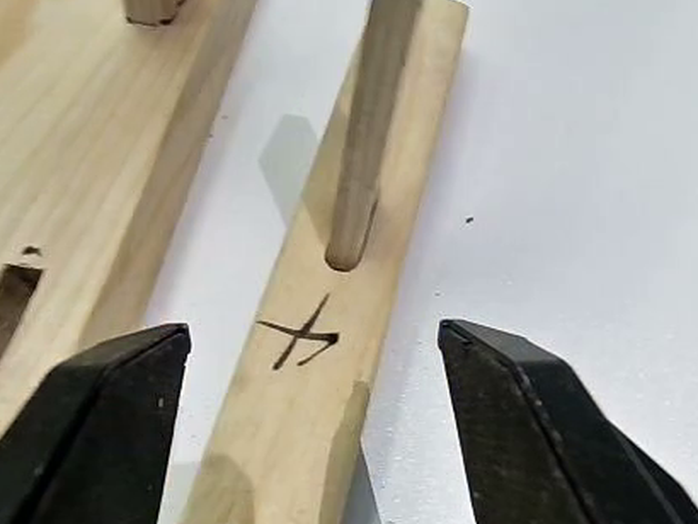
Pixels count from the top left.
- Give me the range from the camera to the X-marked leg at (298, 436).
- Roughly 12.1 cm.
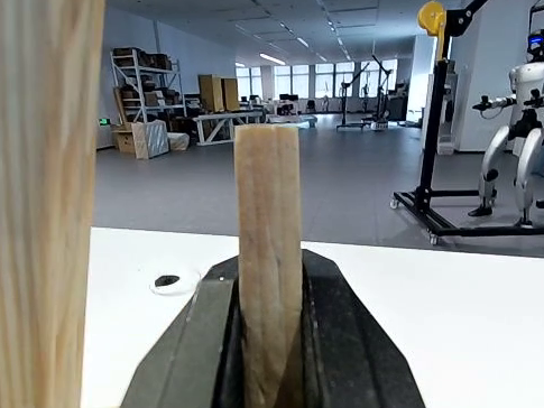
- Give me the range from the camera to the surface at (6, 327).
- Roughly 9.5 cm.
